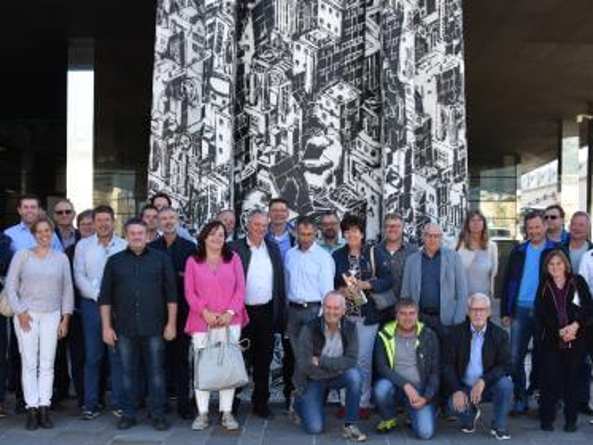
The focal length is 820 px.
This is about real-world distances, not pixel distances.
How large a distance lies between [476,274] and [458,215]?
1.72m

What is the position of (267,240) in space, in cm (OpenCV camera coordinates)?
(-25, 16, 727)

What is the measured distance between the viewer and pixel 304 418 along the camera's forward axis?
662cm

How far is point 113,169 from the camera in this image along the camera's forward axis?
18.2 metres

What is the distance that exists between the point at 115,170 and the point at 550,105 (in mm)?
11855

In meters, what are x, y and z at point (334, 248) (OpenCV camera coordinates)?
(0.36, 0.25, 7.63)

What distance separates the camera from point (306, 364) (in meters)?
6.63

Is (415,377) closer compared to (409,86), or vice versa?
(415,377)

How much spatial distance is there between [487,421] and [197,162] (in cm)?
408

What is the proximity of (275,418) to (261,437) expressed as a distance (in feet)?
2.31

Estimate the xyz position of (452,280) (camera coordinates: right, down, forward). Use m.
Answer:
(1.36, 0.51, 7.12)

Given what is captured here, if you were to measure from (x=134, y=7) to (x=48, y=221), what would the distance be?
7.04 meters

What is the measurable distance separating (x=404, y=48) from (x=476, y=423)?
4.14 metres

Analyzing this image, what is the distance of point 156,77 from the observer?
937 cm

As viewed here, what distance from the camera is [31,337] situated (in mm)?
6683

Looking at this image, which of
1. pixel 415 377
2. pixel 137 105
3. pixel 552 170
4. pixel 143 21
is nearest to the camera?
pixel 415 377

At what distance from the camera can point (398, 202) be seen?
29.3 feet

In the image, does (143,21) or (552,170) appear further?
(552,170)

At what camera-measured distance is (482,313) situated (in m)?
6.63

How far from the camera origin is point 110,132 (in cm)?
1757

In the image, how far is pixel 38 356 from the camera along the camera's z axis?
6726 mm

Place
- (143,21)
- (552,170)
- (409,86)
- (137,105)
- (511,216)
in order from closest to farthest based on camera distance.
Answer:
(409,86), (143,21), (137,105), (511,216), (552,170)

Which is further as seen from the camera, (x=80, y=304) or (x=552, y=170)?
(x=552, y=170)
